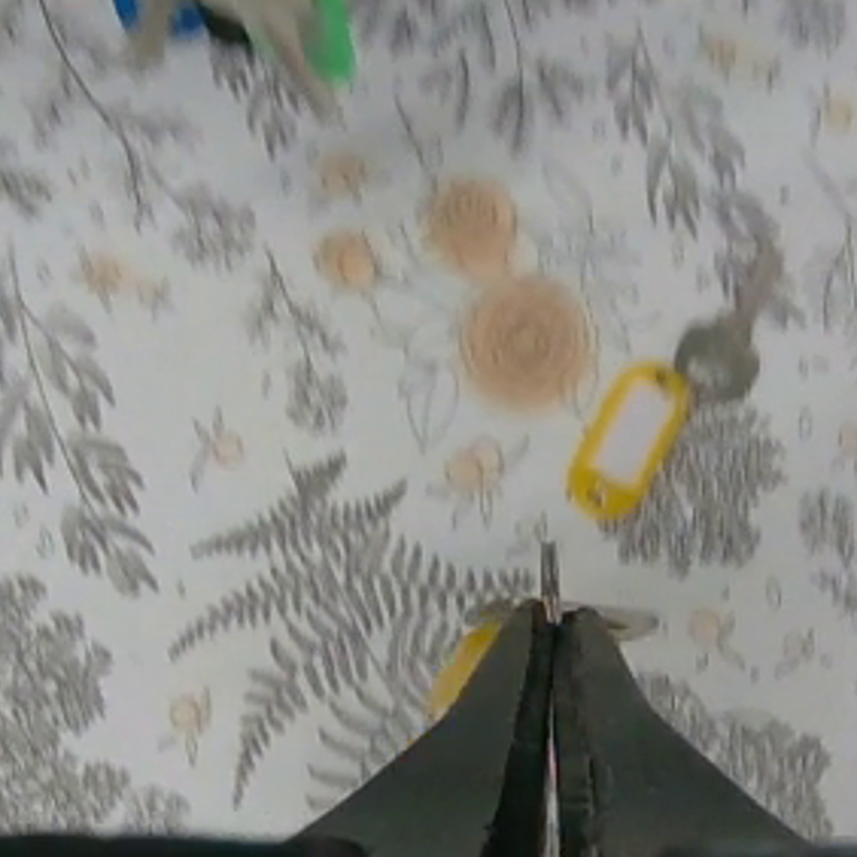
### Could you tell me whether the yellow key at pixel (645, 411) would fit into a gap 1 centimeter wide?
no

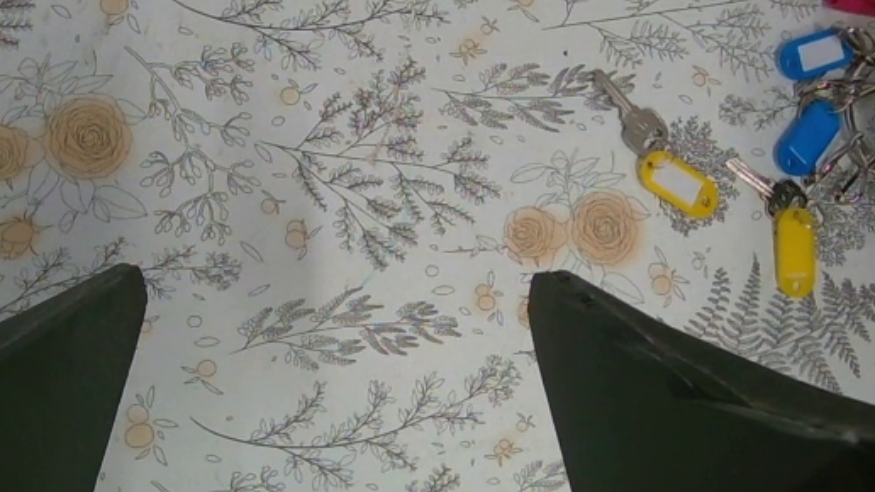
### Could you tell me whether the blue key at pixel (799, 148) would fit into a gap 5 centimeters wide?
yes

